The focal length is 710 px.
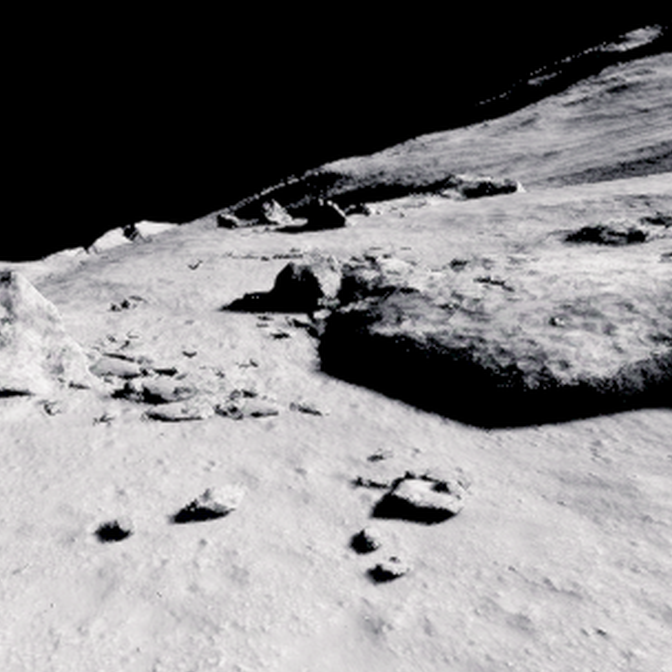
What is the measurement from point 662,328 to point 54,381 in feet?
54.8

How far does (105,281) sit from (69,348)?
22680 mm

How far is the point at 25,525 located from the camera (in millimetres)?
12282

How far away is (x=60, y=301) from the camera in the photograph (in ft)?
115

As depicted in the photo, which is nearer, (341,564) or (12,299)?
(341,564)

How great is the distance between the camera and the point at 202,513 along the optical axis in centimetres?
1247

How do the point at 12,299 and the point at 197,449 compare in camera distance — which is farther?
the point at 12,299

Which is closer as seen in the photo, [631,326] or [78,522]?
[78,522]

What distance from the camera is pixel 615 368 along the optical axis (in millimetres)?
17919

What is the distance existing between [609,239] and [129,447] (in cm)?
2755

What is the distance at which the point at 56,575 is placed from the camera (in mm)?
10640

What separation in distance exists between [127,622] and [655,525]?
333 inches

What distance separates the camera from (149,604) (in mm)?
9824

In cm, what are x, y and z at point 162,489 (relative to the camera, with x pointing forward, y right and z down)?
(1371, -345, 309)

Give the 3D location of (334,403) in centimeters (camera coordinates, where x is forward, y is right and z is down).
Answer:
(1927, -4, 194)

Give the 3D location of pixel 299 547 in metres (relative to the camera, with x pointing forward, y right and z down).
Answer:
(11.40, -0.61, 3.55)

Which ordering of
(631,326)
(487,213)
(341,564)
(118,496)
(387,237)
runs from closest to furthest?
1. (341,564)
2. (118,496)
3. (631,326)
4. (387,237)
5. (487,213)

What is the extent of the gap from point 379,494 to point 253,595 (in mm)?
4074

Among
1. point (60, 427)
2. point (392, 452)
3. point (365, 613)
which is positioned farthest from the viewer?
point (60, 427)

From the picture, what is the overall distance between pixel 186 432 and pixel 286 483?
155 inches

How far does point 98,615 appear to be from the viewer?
9582mm

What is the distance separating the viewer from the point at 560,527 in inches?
457

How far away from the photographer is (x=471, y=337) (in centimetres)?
2092
